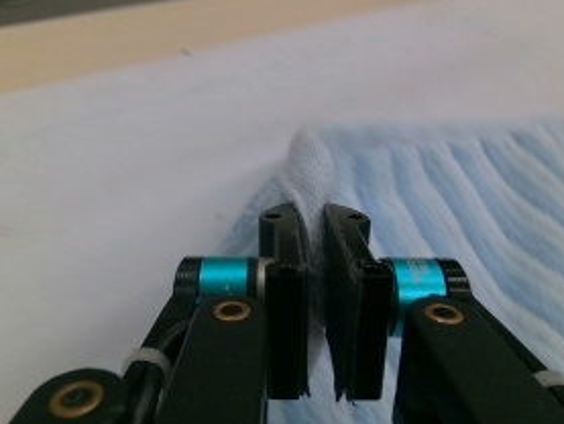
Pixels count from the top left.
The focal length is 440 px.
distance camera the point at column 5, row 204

Approximately 5.7 inches.

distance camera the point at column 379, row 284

Approximately 3.1 inches.

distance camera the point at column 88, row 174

Approximately 6.3 inches.

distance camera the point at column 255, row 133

Approximately 7.5 inches.

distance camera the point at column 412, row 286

Approximately 3.2 inches.

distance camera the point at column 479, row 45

Approximately 10.9 inches.

